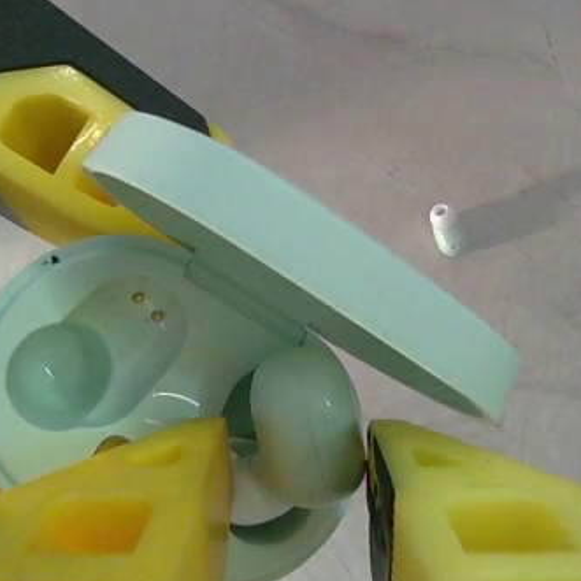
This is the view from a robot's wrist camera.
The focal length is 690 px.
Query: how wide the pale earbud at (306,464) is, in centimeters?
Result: roughly 1.4 centimeters
